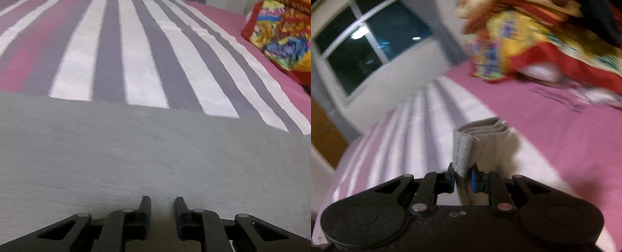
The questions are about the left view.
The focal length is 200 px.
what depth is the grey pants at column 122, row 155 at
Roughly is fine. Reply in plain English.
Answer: From where the picture was taken, the grey pants at column 122, row 155 is about 20 centimetres away.
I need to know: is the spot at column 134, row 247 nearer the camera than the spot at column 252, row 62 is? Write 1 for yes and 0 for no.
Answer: 1
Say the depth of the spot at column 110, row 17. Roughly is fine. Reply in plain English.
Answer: Seen from the camera, the spot at column 110, row 17 lies at a depth of 51 centimetres.
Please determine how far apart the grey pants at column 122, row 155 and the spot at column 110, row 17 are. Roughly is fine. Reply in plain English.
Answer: The segment joining the grey pants at column 122, row 155 and the spot at column 110, row 17 has a length of 47 centimetres.
